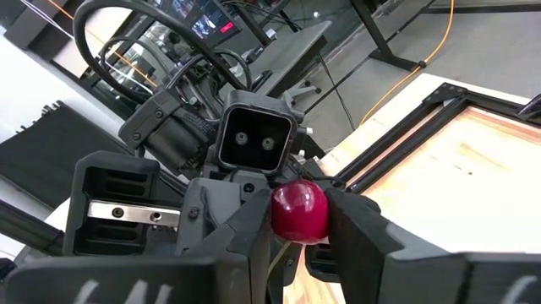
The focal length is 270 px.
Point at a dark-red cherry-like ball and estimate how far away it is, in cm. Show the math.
Position in the image: (297, 210)
Edges: (299, 180), (299, 242)
Size in pixels = 242 - 180 = 62 px
Real size ~ 2.3 cm
Distance from the camera = focal length * real size / size in pixels = 270 * 2.3 / 62 = 10.0 cm
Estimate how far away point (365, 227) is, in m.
0.071
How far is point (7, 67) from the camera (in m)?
2.675
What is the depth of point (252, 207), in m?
0.086
